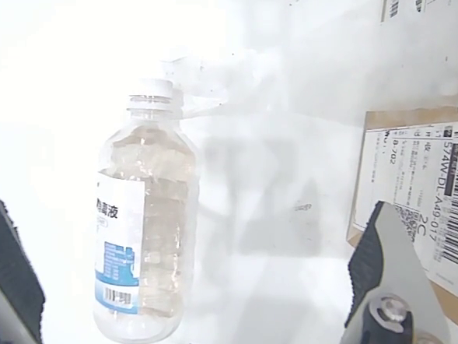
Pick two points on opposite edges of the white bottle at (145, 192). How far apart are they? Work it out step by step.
True size: about 18.2 cm
Opposite edges: (142, 342), (149, 78)
Size in pixels = sqrt((149 - 142)^2 + (342 - 78)^2) = 264 px
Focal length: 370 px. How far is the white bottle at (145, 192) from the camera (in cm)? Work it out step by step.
Distance = focal length * true size / size in pixels = 370 * 18.2 / 264 = 25.5 cm
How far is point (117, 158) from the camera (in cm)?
24.4
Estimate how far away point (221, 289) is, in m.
0.314
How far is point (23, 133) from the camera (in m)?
0.295
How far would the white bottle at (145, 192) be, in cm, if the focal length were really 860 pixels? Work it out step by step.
Distance = focal length * true size / size in pixels = 860 * 18.2 / 264 = 59.3 cm
